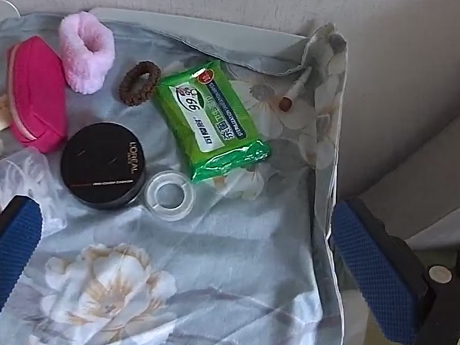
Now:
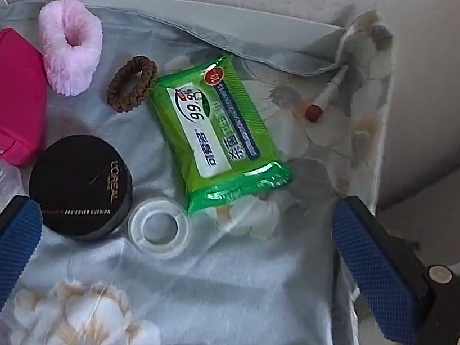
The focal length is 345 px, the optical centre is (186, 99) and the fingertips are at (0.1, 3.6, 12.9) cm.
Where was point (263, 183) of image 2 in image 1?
[249, 157]
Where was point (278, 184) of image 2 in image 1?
[261, 158]
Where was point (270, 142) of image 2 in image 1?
[253, 126]
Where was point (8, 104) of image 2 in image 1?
[41, 98]
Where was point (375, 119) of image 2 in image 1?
[334, 103]
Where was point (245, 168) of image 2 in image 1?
[234, 145]
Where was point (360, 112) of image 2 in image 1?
[321, 101]
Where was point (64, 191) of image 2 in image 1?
[91, 168]
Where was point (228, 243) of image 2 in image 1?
[225, 204]
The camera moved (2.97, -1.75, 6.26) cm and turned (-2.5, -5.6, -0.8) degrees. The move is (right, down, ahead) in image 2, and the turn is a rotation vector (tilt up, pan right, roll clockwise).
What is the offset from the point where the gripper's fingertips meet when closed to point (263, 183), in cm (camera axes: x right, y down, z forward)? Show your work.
Same point in image 1: (249, 157)
Lens distortion: small
Without the rotation = (249, 157) rotated by (2.5, 5.6, 0.8) degrees = (283, 144)
Parallax in y = 144 - 183 = -39 px
Pixels from centre = 144 - 99 = 45 px
Depth = (focal length * move down - pixels from centre * move ahead) / parallax = (345 * (-1.75) - 45 * 6.26) / (-39) = (-603.75 - 281.7) / (-39) = -885.45 / (-39) = 22.7 cm
Right of the camera: about 5.3 cm
Down from the camera: about 5.8 cm
From the fingertips = (right, down, depth) - fingertips = (5.3, 5.8, 22.7) - (0.1, 3.6, 12.9) = (5.2, 2.2, 9.8) cm
Between the fingers? no
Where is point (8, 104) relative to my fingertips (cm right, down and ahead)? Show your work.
Same point in image 1: (41, 98)
Lens distortion: too large to triangulate
Depth: about 21.8 cm
Right of the camera: about -12.4 cm
Down from the camera: about 0.4 cm
From the fingertips = (right, down, depth) - fingertips = (-12.4, 0.4, 21.8) - (0.1, 3.6, 12.9) = (-12.5, -3.2, 8.9) cm
Between the fingers? no
